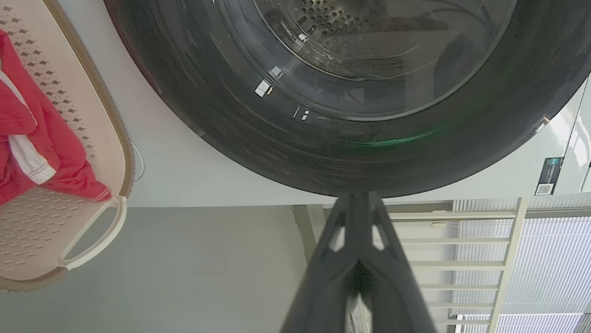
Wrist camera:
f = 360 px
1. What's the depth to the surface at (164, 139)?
It's about 503 mm away.
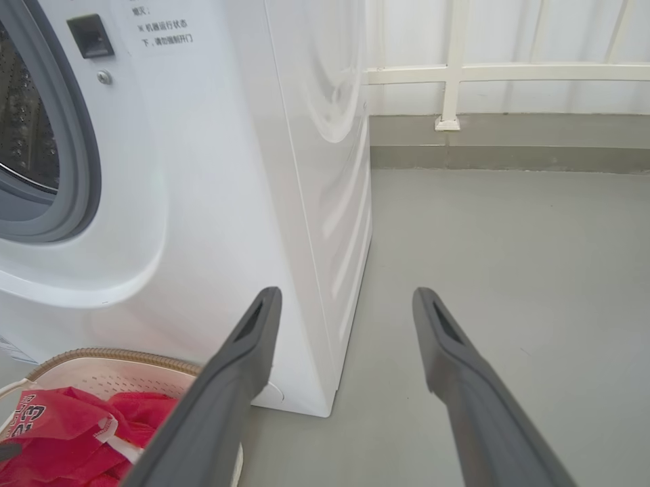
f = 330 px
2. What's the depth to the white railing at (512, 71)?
It's about 974 mm away.
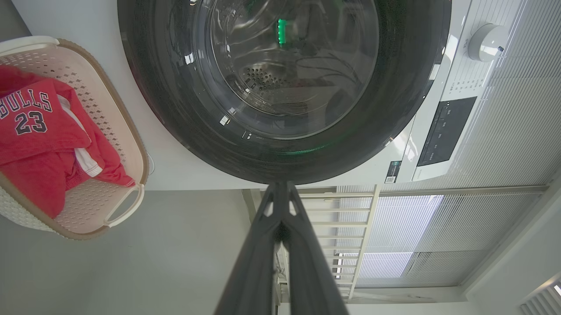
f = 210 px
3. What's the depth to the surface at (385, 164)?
It's about 496 mm away.
